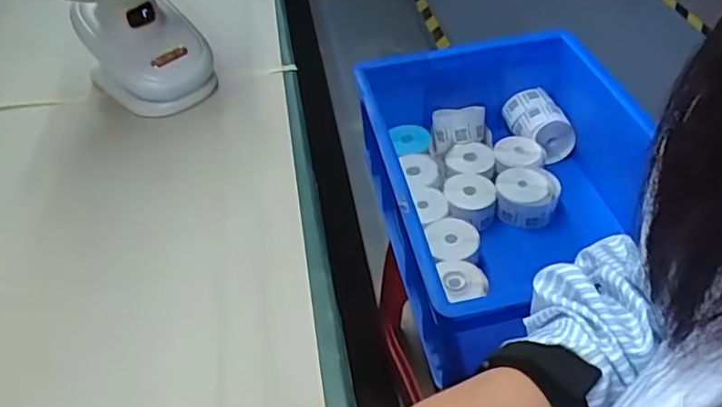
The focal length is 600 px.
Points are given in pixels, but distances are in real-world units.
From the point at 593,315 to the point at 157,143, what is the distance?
0.375 metres

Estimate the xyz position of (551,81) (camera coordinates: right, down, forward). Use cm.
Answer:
(26.5, -16.9, 82.6)

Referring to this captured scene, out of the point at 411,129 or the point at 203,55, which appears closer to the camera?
the point at 203,55

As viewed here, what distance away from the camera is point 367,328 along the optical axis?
52.93 inches

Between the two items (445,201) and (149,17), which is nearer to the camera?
(149,17)

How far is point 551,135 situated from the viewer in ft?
2.637

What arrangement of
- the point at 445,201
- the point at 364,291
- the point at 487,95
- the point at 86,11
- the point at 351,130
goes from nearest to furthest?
the point at 86,11, the point at 445,201, the point at 487,95, the point at 364,291, the point at 351,130

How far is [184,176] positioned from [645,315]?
366mm

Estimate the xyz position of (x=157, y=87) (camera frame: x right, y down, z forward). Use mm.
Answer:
(-172, -98, 508)

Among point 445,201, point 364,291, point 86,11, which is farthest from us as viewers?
point 364,291

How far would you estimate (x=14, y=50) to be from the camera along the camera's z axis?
29.78 inches

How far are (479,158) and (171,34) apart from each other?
0.422 m

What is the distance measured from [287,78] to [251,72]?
34mm

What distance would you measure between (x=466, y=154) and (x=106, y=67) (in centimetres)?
45.4

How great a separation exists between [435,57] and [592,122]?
0.233m

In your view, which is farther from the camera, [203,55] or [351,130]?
[351,130]

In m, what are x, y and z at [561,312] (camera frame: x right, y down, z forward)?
(0.111, 0.060, 0.335)

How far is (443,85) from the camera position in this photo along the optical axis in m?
0.815

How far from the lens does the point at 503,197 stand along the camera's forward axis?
0.744 metres

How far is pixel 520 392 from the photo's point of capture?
0.960ft

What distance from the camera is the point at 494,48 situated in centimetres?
78.8

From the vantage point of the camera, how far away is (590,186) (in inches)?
30.59

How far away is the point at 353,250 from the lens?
53.74 inches
